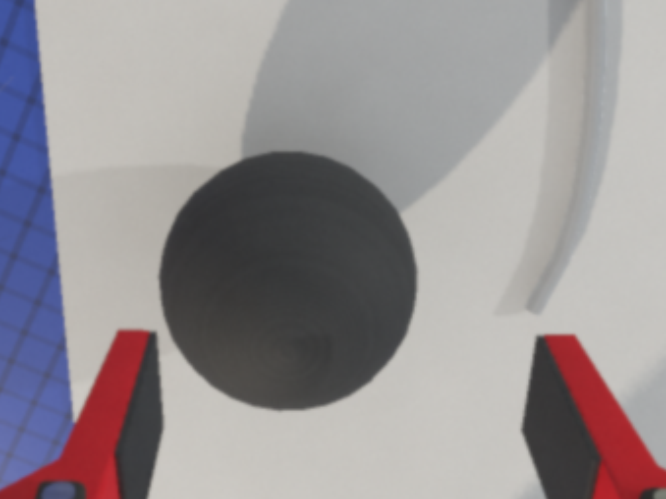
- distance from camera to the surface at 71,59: 8.6 in
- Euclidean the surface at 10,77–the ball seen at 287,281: 4.1 in
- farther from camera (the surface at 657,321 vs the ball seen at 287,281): the surface at 657,321
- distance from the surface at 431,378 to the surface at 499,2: 4.8 in
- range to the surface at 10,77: 8.7 in
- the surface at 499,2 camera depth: 8.5 in
